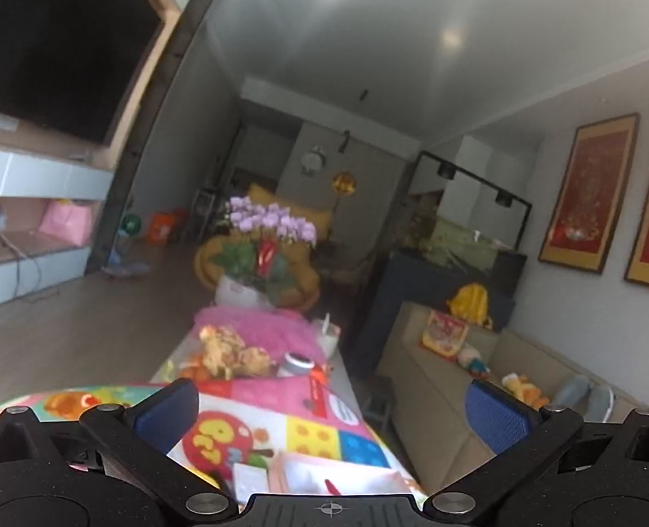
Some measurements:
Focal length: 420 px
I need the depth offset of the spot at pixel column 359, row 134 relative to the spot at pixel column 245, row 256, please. approx. 13.7 feet
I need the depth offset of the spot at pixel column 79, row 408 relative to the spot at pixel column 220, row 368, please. approx. -1.6 feet
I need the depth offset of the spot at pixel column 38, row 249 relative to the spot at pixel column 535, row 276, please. approx. -2.3 feet
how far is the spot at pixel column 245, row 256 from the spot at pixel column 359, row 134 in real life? approx. 15.2 feet
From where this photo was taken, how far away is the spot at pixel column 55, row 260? approx. 6.8 feet
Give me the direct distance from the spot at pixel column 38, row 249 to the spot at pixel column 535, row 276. approx. 10.2 feet
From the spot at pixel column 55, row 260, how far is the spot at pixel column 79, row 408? approx. 6.5 feet
